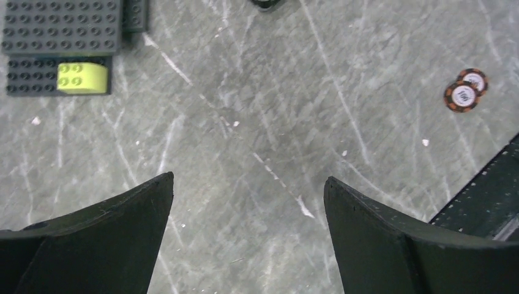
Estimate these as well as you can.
[request] Let me know the depth of the yellow-green brick. No need to be exact. Reply in plain English.
[reply] The depth of the yellow-green brick is 12 inches.
[request] For a 1 inch opening, is the yellow-green brick narrow enough? Reply YES or NO.
[reply] NO.
